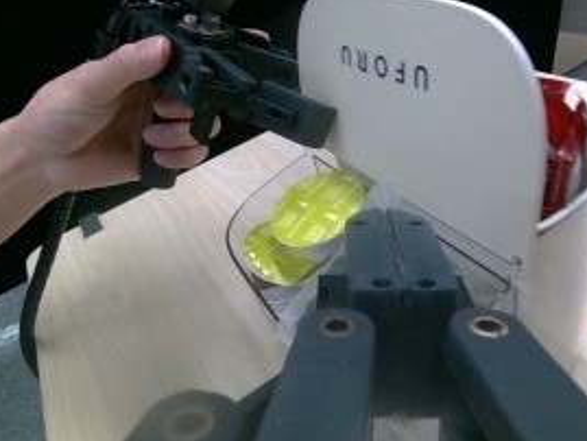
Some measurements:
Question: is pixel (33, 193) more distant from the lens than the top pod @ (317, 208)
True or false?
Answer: True.

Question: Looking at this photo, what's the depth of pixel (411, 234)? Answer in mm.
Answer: About 103mm.

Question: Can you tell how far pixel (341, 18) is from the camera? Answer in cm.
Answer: About 21.2cm.

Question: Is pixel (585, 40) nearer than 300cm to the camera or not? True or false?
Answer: True.

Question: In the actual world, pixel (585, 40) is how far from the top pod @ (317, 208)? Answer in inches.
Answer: About 78.5in.

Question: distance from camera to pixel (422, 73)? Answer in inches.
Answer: About 6.9in.

